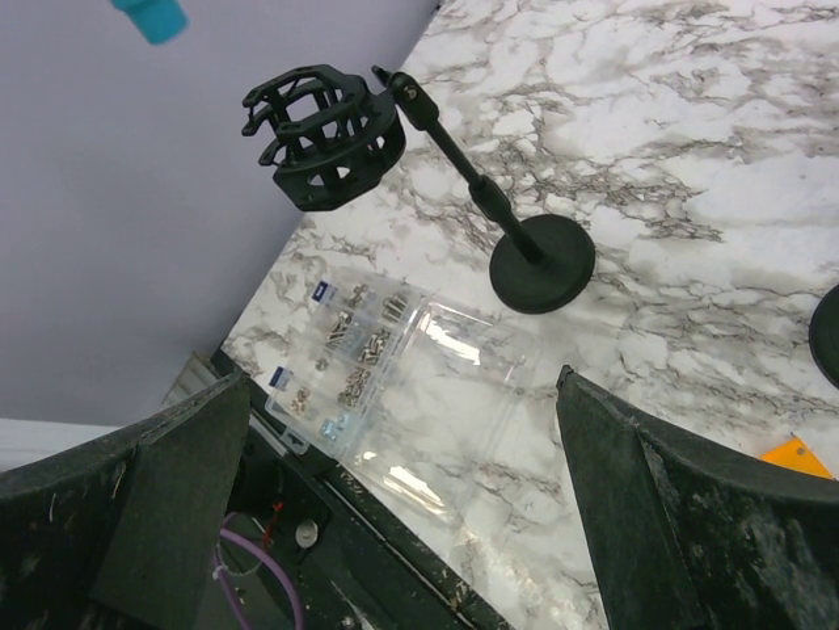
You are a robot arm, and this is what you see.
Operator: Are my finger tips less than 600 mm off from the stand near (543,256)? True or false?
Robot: True.
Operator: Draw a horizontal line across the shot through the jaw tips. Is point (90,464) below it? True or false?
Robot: True.
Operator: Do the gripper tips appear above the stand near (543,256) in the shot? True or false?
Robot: False.
